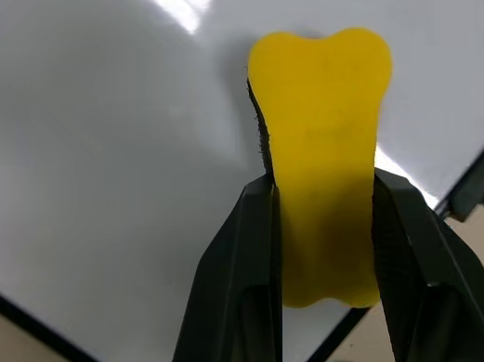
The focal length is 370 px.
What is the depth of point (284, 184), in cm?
8.7
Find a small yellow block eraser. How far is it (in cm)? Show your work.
Pixel: (319, 90)
Edges: (319, 39), (319, 299)
Apparent size = 299 - 39 = 260 px
Real size ~ 6.3 cm
Depth = focal length * real size / apparent size = 370 * 6.3 / 260 = 9.0 cm
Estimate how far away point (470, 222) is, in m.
0.121
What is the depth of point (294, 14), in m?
0.104
